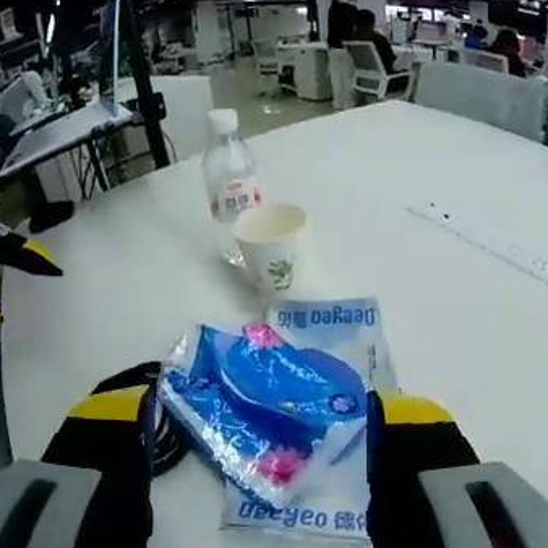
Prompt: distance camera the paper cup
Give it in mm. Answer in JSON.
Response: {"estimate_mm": 324}

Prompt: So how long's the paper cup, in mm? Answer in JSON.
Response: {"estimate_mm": 93}

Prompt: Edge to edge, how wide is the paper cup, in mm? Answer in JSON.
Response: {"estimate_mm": 56}

